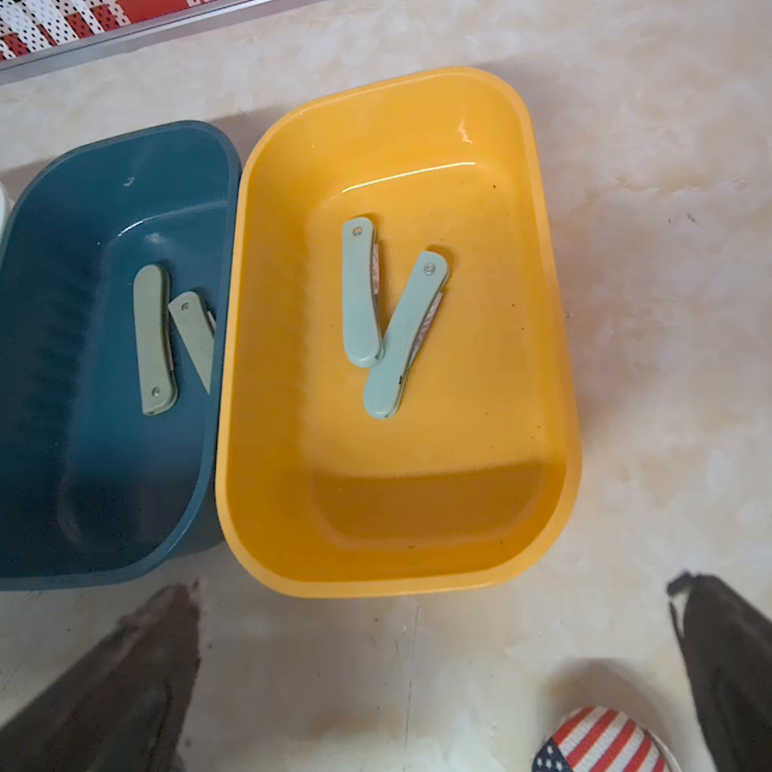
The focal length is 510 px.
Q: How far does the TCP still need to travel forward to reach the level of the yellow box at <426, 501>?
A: About 144 millimetres
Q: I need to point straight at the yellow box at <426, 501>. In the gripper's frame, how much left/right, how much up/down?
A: Left: 4 millimetres, down: 108 millimetres
